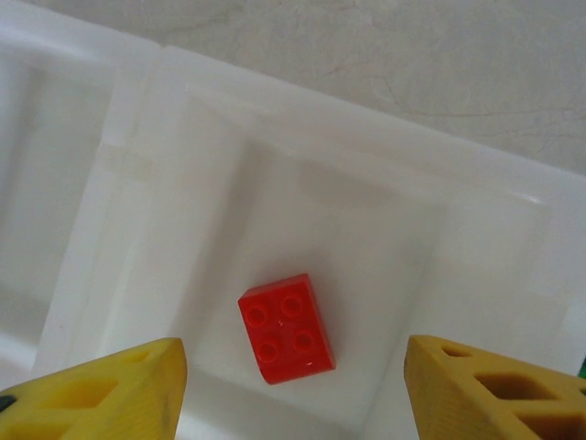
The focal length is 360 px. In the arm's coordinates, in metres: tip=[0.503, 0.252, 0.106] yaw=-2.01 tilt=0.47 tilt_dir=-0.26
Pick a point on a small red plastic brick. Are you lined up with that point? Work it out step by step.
Small red plastic brick: at (279, 312)
Going straight down, the gripper lands at: (306, 301)
Gap right in the picture ≈ -0.012 m
Gap up in the picture ≈ -0.005 m
Picture right, in the arm's axes = (cos(yaw), sin(yaw)) = (cos(-2.01), sin(-2.01)) = (-0.425, -0.905)
Picture up, in the arm's axes = (-sin(yaw), cos(yaw)) = (0.905, -0.425)
Move = gap right × picture right + gap up × picture up = -0.012 × (-0.425, -0.905) + (-0.005) × (0.905, -0.425) = (0.001, 0.013) m
New position = tip + move = (0.503, 0.252) + (0.001, 0.013) = (0.504, 0.265) m
Length of the move = √(0.001² + 0.013²) = 0.013 m
Lined up (within 0.02 m)? 0.013 < 0.02, so yes
